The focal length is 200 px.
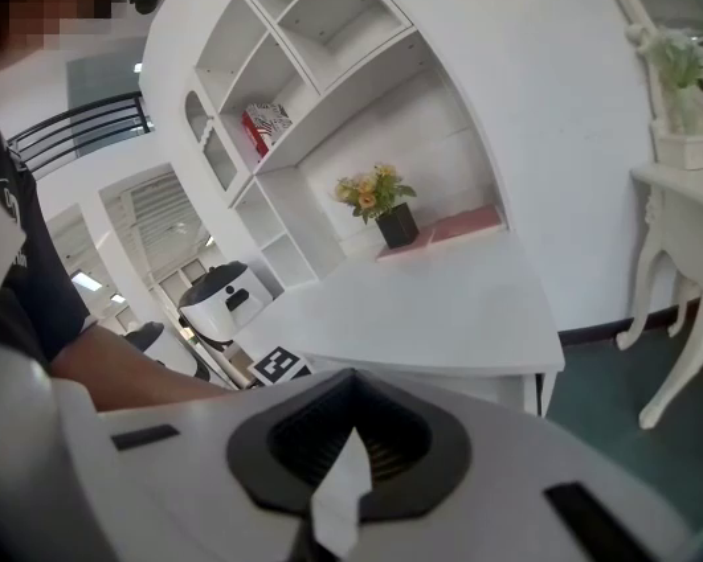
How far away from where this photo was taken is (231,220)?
135.0 centimetres

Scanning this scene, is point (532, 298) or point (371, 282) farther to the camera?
point (371, 282)

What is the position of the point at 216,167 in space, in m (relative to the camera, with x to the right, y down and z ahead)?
(-0.631, -0.520, 0.758)

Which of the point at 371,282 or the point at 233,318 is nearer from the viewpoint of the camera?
the point at 371,282

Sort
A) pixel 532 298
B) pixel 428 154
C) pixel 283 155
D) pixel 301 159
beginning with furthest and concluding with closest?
pixel 301 159, pixel 283 155, pixel 428 154, pixel 532 298

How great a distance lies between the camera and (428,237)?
1.920 feet

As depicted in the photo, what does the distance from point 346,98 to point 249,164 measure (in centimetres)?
43.8

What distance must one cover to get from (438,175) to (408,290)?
43.5 centimetres

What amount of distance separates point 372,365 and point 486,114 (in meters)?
0.697

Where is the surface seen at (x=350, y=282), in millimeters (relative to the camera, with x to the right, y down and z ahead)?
(-5, 4, 662)

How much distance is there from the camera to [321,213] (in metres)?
0.900

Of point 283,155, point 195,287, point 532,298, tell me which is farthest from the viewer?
point 195,287

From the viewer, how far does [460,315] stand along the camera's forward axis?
29.1 cm

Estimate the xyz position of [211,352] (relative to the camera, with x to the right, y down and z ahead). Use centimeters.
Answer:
(-92.5, 47.3, 114.6)

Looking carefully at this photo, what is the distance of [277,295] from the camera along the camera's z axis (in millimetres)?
1615

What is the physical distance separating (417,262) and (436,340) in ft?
0.922

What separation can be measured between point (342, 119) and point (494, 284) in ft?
2.333

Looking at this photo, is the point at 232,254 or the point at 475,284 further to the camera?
the point at 232,254

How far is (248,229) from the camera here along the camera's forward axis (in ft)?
2.955

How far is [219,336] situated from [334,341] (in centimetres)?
102.2

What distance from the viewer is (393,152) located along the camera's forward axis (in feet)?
2.023

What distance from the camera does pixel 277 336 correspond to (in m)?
0.594

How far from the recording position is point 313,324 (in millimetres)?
542
